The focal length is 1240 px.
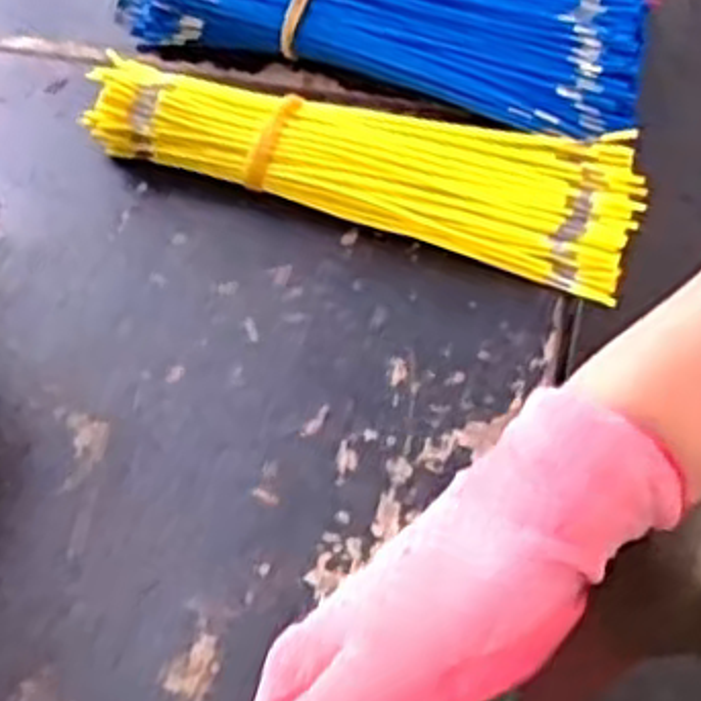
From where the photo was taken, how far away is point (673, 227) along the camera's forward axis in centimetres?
124.5

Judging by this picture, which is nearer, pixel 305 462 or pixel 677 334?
pixel 677 334

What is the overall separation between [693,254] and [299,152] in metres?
0.82

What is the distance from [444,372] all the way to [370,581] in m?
0.16

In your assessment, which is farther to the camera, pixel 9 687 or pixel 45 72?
pixel 45 72

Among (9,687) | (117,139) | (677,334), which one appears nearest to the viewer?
(677,334)

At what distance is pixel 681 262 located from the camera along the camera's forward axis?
4.105 ft

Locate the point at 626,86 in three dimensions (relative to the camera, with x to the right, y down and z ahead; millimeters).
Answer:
(119, -113, 524)

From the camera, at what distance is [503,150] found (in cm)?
51.5

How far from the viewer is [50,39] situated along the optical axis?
601mm

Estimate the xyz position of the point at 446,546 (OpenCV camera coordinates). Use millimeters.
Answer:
(24, 49, 319)

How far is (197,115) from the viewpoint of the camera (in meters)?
0.53

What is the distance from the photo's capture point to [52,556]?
0.45m

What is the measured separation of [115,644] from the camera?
1.401 ft

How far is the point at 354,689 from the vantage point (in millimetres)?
307

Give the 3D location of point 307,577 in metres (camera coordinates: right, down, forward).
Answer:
(-0.014, 0.077, 0.432)

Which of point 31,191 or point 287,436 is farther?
point 31,191

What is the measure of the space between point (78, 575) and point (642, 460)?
0.700 ft

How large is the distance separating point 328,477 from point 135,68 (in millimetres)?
213

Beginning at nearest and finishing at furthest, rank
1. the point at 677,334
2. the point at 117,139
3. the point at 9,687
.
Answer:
the point at 677,334 → the point at 9,687 → the point at 117,139

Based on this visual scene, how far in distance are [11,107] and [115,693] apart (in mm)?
289

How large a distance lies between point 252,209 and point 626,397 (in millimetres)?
236

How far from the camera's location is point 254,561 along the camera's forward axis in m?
0.44
